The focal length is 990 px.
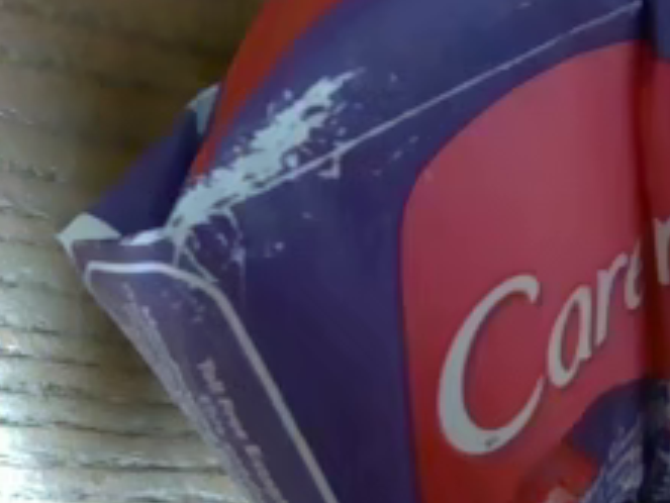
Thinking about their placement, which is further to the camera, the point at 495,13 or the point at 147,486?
the point at 147,486

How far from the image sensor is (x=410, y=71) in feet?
0.206

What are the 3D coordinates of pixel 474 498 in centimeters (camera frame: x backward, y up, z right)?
(-6.6, -1.7, 1.0)

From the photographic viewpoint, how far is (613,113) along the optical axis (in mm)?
68

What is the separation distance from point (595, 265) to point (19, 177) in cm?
6.5

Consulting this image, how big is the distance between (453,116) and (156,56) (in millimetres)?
53

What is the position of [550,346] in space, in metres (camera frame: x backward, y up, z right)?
(-0.067, -0.007, 0.015)

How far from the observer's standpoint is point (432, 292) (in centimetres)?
6.3

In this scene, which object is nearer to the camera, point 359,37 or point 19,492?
point 359,37

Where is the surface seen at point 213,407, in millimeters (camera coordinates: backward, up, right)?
(-63, -10, -7)

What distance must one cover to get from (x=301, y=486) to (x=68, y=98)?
5.9cm

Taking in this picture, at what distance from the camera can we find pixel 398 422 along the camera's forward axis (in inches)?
2.47

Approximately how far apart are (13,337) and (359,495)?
0.196 feet

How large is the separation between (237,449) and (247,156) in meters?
0.018

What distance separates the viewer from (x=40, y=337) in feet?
0.365

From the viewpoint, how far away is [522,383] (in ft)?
0.217

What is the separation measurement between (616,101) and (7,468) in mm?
79

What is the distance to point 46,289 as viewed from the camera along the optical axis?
0.362ft

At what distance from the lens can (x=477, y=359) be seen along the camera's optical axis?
0.064 m

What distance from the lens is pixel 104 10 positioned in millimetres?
105
